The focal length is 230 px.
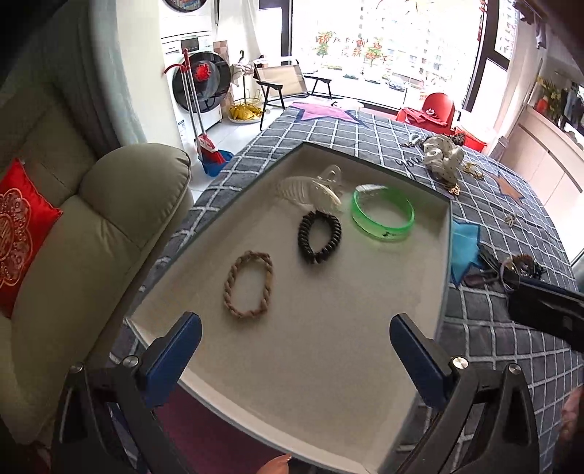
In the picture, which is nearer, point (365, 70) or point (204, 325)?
point (204, 325)

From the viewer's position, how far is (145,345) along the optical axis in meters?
0.126

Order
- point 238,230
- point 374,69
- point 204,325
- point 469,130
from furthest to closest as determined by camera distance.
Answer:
point 374,69 > point 469,130 > point 238,230 > point 204,325

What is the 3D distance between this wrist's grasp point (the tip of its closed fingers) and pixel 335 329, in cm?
5.7

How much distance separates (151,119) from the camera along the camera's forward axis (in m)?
0.715

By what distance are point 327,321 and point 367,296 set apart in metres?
0.043

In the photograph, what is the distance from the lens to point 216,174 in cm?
121.6

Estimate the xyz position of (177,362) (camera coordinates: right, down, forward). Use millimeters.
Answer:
(-50, 48, 78)

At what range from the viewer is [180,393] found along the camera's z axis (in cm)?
13.3

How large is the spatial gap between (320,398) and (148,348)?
4.78 inches

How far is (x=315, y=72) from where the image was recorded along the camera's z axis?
1643mm

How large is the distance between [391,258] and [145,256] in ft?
1.511

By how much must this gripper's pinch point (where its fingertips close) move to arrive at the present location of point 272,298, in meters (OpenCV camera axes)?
(-0.017, 0.006, 0.051)

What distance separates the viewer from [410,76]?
139.2 centimetres

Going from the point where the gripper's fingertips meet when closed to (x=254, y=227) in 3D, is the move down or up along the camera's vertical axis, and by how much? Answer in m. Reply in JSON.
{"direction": "up", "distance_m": 0.057}

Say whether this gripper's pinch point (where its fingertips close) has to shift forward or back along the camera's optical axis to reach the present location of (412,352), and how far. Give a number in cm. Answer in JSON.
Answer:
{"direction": "back", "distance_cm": 5.0}

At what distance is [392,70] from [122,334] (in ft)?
7.790

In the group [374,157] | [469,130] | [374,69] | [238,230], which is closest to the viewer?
[238,230]

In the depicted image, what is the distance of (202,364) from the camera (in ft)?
0.484

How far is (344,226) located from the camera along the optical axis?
0.230m

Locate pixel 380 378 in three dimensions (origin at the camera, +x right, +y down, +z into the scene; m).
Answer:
(0.065, 0.099, 0.143)

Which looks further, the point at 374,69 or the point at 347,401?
the point at 374,69

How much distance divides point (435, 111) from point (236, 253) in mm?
1950

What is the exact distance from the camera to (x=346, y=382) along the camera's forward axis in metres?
0.143

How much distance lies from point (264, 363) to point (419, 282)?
0.522ft

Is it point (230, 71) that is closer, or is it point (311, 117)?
point (311, 117)

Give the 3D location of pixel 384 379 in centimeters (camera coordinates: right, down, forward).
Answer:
(7.0, 10.0, 14.3)
